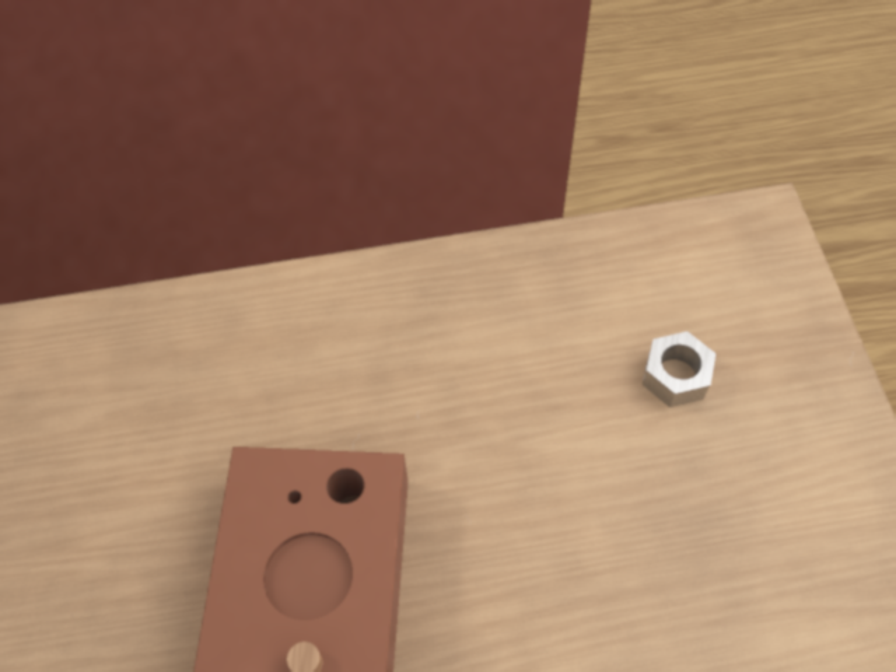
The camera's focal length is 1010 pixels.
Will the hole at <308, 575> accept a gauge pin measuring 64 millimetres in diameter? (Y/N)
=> N.
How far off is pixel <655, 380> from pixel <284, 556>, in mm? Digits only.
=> 162
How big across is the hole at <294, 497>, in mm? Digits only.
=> 5
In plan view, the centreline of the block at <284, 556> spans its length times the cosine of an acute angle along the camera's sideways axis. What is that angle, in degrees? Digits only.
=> 87
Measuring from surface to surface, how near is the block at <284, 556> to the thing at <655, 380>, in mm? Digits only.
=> 106
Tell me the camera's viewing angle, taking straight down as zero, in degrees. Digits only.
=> 30
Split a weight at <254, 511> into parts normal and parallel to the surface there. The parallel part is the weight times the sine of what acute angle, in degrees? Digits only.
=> 0
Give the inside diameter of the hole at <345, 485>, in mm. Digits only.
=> 14
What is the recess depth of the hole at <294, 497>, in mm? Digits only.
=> 10
